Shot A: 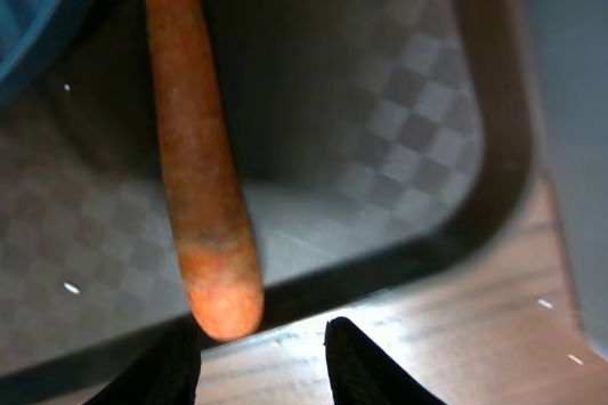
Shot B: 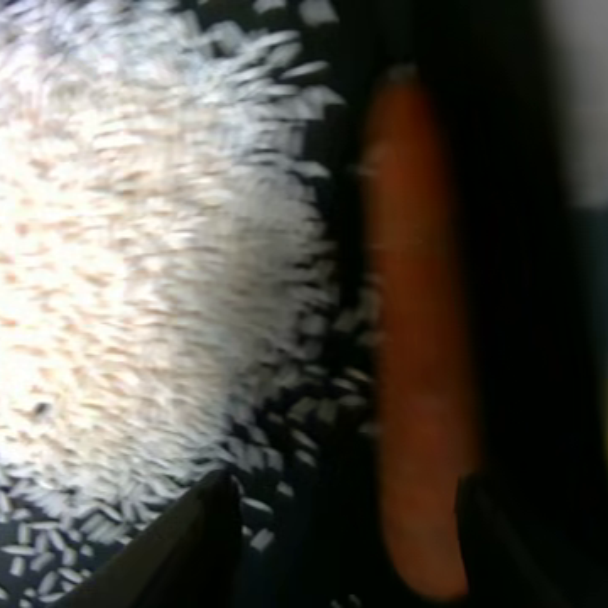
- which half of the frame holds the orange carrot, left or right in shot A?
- left
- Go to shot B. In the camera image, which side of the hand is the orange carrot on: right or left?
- right
